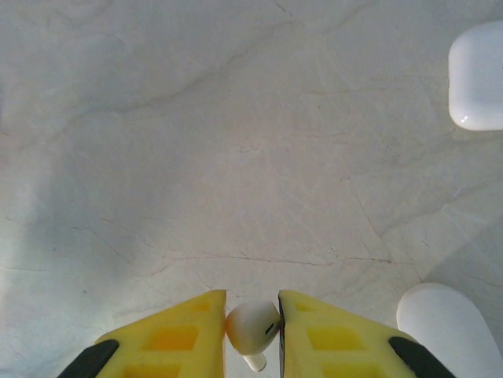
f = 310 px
To put the closed white case at (479,75) at the image centre by sliding the object itself, should it move right or left?
A) right
B) left
B
Where, left or right, would the closed white case at (479,75) be in a top-bottom flipped copy of the picture?
A) right
B) left
A
